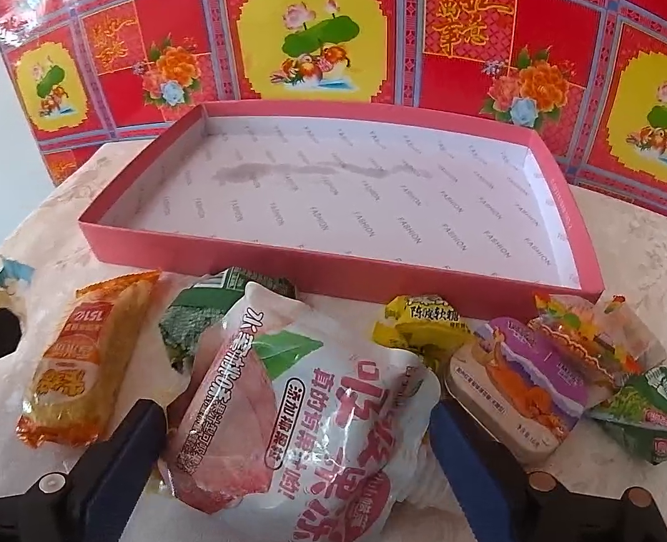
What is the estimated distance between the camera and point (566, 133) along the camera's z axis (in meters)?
0.255

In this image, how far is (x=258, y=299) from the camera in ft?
0.369

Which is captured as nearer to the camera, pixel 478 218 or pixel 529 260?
pixel 529 260

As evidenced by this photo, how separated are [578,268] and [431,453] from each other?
0.438ft

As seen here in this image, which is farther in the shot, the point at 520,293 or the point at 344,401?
the point at 520,293

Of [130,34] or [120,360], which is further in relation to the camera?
[130,34]

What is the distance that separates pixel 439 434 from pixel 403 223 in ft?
0.479

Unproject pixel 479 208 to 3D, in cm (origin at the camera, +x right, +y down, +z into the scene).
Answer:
(9.5, -4.1, 23.6)

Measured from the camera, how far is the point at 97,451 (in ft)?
0.239

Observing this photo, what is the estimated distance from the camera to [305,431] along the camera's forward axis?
9.8 cm

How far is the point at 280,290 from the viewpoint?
0.533 ft

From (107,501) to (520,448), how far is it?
131mm

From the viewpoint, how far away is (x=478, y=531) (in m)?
0.069

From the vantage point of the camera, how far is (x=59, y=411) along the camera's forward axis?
0.385 feet

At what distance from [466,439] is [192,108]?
1.029 ft

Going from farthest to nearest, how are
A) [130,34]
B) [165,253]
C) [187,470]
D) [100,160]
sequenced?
[100,160]
[130,34]
[165,253]
[187,470]

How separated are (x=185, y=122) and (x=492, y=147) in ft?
0.820

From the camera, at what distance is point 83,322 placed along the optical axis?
0.491 feet

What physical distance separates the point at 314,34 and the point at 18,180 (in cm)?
49.1

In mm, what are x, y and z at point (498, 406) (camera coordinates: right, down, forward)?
(63, 49, 128)

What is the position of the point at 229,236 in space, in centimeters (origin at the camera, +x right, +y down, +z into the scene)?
(-6.1, -2.1, 22.0)

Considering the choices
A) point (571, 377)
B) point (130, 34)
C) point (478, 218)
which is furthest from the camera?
point (130, 34)

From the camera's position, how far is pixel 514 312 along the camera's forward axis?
0.538 ft
